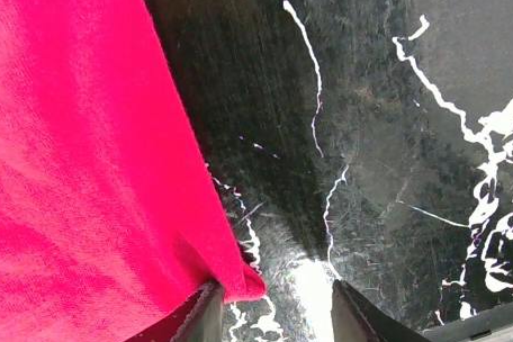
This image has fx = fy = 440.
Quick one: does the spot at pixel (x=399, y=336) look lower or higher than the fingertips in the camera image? lower
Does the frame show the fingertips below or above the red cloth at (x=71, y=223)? below
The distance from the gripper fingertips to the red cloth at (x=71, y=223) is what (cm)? 6.6 centimetres
